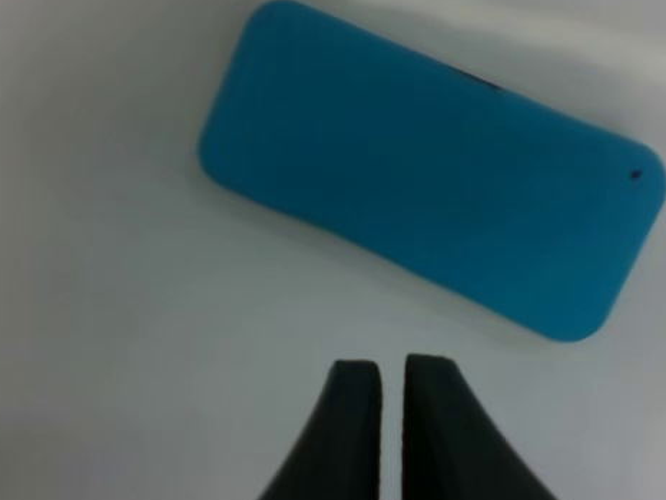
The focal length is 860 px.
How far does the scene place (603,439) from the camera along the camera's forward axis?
0.667 feet

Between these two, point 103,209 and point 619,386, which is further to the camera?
point 103,209

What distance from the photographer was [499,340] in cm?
20.7

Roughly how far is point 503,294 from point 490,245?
0.039ft

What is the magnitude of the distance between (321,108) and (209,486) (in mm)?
99

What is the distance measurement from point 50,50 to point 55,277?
2.37 inches

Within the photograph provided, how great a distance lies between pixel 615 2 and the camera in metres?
0.197

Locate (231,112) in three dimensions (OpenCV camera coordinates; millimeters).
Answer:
(-26, -35, 221)

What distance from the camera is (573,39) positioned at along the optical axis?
0.656ft

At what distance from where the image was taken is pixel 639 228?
197 millimetres

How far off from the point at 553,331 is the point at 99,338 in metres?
0.116

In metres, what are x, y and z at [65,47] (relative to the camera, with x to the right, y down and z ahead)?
(-0.071, -0.054, 0.232)

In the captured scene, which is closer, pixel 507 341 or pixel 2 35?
pixel 507 341

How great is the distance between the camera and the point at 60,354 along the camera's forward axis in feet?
0.761

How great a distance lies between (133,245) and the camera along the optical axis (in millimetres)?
229

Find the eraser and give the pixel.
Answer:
(431, 166)

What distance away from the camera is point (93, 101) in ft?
0.756

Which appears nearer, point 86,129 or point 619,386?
point 619,386
